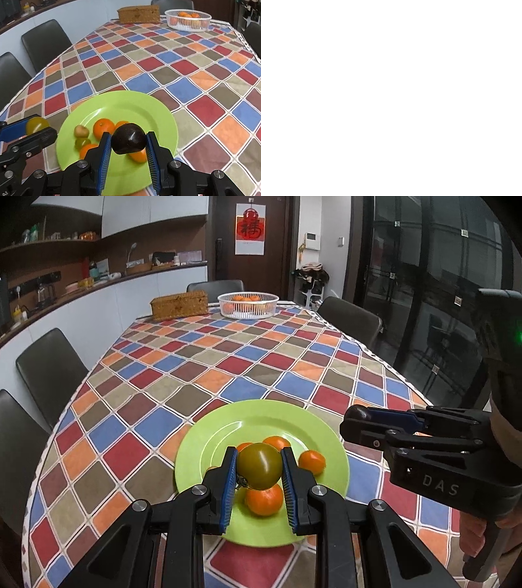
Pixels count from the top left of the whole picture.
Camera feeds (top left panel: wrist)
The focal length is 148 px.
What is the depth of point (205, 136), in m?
0.233
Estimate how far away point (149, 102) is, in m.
0.294
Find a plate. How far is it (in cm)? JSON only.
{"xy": [150, 108], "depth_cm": 28.4}
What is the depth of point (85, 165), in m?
0.075
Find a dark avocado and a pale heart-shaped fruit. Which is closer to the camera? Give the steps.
Dark avocado: pixel (129, 139), depth: about 11.0 cm
Pale heart-shaped fruit: pixel (80, 131), depth: about 24.8 cm
Compare the depths: 11.0 < 24.8
Closer: dark avocado
